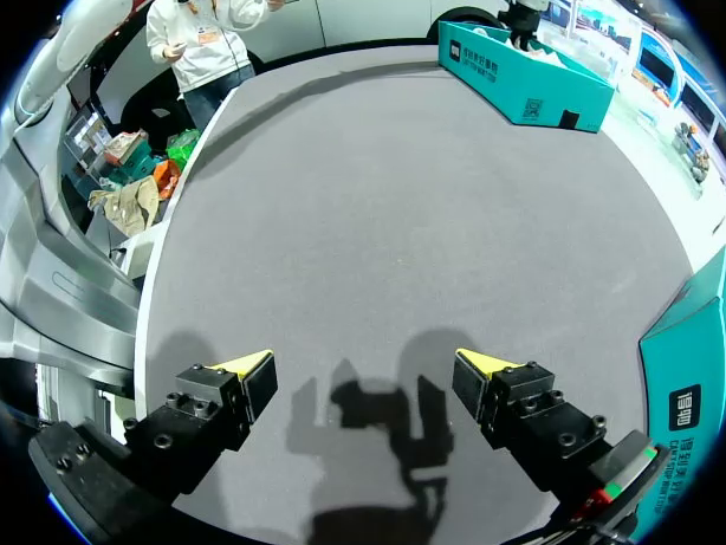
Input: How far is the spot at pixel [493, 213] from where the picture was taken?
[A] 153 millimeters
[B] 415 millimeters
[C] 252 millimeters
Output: C
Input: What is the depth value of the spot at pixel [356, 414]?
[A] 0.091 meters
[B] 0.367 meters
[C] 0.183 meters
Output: C
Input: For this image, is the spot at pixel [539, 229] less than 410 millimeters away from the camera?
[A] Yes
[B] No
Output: A
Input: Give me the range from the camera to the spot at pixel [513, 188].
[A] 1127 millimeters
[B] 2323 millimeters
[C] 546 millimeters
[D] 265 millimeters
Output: D
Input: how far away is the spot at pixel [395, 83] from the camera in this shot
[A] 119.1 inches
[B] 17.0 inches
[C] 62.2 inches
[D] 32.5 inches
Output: B
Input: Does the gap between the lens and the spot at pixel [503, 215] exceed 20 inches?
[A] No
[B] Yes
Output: A
